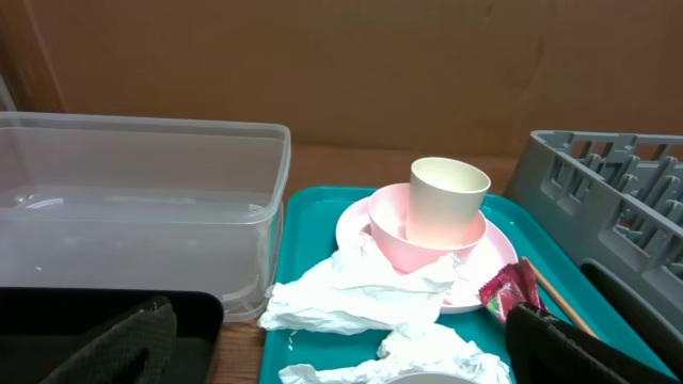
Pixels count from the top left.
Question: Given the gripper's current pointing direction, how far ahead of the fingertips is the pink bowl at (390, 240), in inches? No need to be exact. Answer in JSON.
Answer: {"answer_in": 8}

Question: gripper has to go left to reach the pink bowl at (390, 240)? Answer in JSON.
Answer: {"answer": false}

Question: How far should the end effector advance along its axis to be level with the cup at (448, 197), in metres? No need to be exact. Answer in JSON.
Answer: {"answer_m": 0.21}

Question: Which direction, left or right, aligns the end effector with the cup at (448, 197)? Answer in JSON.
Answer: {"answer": "right"}

